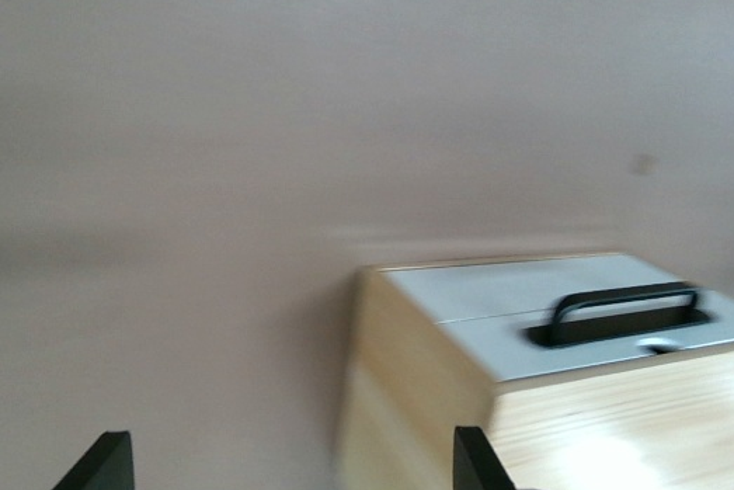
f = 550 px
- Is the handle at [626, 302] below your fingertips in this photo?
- No.
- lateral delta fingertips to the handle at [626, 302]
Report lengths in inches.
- Right: 9.6 inches.
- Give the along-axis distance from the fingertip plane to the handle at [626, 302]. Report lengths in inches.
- About 10.3 inches.
